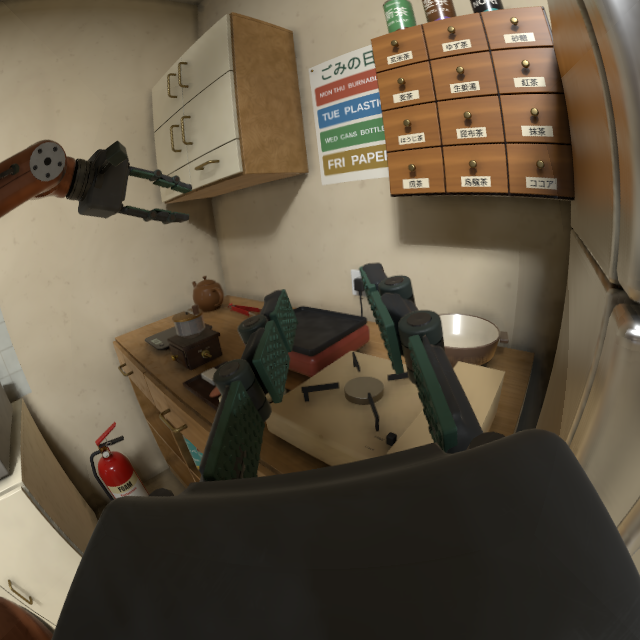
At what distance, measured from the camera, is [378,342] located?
853 mm

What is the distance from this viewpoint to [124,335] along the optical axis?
1135 mm

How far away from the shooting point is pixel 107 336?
3.685 feet

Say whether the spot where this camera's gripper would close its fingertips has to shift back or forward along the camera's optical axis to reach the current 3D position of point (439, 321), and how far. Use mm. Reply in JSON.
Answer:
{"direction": "back", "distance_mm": 65}

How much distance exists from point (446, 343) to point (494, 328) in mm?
136

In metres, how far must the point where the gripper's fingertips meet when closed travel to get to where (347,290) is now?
0.884

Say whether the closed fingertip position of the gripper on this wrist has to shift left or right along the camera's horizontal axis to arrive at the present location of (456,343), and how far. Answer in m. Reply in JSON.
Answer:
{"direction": "right", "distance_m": 0.350}

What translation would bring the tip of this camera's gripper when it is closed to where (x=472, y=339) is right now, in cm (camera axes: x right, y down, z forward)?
(38.9, 5.5, 58.3)

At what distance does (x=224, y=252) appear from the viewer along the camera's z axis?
1459 millimetres

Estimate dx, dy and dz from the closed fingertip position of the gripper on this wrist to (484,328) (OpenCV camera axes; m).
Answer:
(0.410, 0.026, 0.555)

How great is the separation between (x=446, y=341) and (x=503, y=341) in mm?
173

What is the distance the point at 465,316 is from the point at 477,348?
19.2 cm

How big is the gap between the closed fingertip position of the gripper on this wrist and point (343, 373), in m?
0.447

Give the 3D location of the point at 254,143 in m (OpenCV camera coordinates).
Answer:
(-0.187, -0.503, 0.796)

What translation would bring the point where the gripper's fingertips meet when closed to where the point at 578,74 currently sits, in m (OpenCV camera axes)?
(0.254, -0.240, 0.000)

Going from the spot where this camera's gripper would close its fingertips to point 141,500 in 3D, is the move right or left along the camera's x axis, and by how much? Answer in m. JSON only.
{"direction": "left", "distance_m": 0.040}

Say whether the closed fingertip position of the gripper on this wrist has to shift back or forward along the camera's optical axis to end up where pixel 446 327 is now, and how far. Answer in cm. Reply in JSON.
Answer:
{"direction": "forward", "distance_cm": 62.3}

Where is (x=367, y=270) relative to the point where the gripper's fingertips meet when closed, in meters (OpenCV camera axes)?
(0.021, -0.022, -0.001)

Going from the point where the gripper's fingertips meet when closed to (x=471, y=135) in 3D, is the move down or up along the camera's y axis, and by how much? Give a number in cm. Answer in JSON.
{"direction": "up", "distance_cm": 34.7}

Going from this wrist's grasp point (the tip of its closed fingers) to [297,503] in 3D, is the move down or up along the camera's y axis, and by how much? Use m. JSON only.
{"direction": "down", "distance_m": 0.033}
